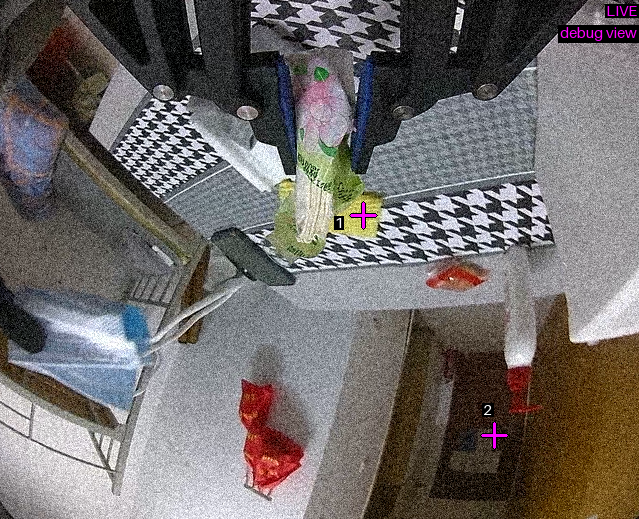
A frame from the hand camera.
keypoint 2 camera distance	240.3 centimeters
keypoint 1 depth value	29.8 centimeters
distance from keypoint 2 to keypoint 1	369.1 centimeters
